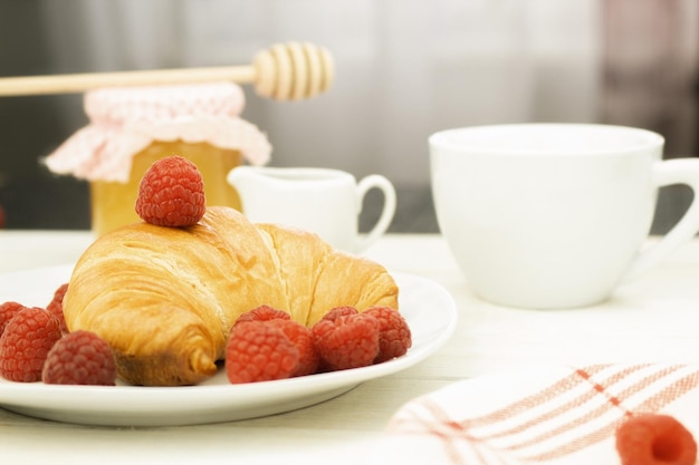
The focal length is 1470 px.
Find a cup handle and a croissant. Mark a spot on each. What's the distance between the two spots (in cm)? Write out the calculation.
Cup handle: at (384, 212), depth: about 64.6 cm
Croissant: at (208, 290), depth: about 48.8 cm
Difference across the image: about 6.8 cm
Depth difference = 64.6 - 48.8 = 15.8 cm
Straight-line distance = sqrt(difference across the image^2 + depth difference^2) = sqrt(6.8^2 + 15.8^2) = 17.2 cm
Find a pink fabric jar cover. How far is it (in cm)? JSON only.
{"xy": [152, 125], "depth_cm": 64.5}
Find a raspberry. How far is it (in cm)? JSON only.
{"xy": [79, 361], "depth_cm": 44.3}
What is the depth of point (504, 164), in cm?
55.4
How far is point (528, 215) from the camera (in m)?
0.556
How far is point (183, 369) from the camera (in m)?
0.452
